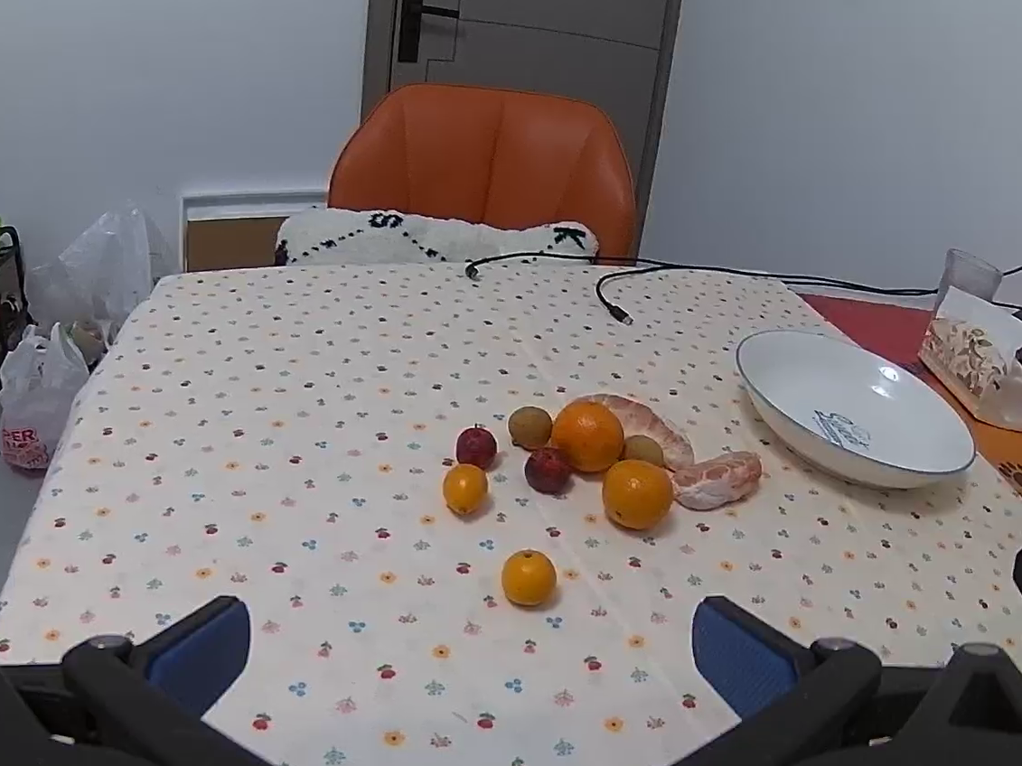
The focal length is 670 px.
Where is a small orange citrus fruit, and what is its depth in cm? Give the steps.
Pixel: (529, 578)
Endpoints: (529, 549), (529, 609)
Apparent span = 609 − 549 = 60 px
True span ≈ 2.8 cm
Distance from the camera = focal length × true span / apparent span = 670 × 2.8 / 60 = 31.3 cm
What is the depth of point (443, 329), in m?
0.55
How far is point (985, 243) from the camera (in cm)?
85.4
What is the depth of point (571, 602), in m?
0.31
